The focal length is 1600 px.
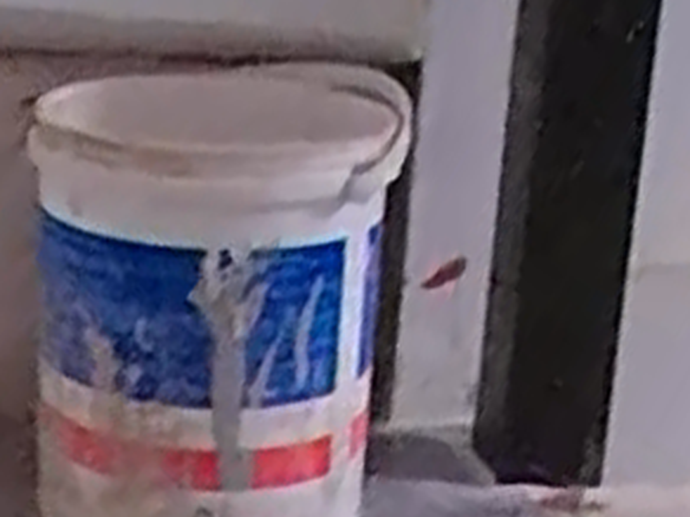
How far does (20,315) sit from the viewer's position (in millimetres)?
898

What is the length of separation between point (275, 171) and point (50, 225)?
0.391 ft

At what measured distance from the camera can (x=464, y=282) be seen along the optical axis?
103.3 centimetres

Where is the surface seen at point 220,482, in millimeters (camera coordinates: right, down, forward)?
(-59, 107, 759)

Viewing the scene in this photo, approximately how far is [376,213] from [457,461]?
23.6cm

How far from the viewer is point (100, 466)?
0.77 metres

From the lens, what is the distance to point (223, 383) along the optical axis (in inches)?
29.79

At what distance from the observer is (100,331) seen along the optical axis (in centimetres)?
75.4

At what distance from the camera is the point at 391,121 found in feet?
2.78

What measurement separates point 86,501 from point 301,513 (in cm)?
10.7

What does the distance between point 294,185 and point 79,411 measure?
16.3cm

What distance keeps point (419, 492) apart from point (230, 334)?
0.17 m

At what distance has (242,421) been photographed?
76.1cm

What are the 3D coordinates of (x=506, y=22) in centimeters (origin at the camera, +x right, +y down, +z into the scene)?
(10.2, -15.0, 103.2)

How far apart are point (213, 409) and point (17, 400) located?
17.9 centimetres

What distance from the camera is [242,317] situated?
747 millimetres

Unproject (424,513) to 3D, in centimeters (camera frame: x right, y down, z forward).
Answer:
(4.1, 13.3, 83.8)

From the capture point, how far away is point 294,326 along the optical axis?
2.513 ft
